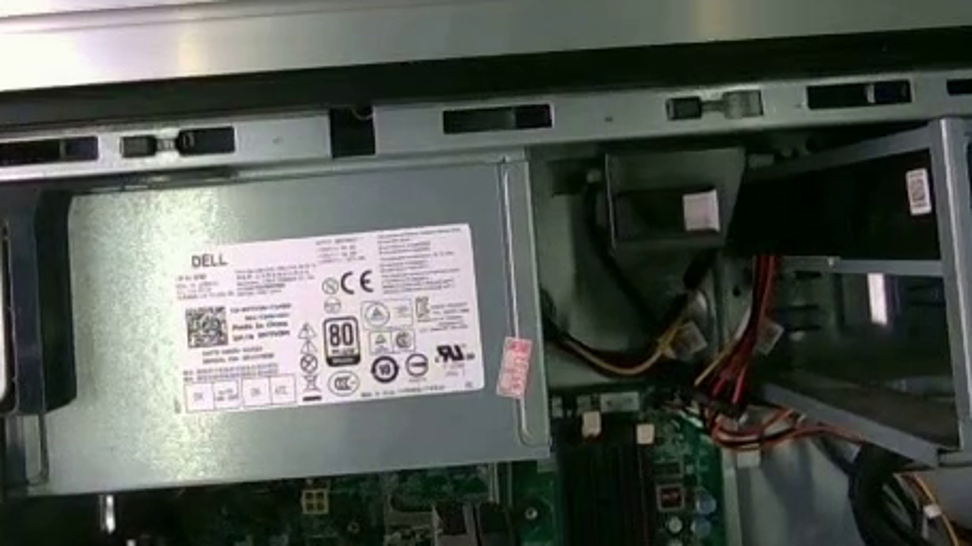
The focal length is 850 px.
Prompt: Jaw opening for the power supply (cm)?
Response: 7.5cm

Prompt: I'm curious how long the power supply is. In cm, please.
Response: 11.8cm

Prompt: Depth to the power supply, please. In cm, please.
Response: 21.5cm

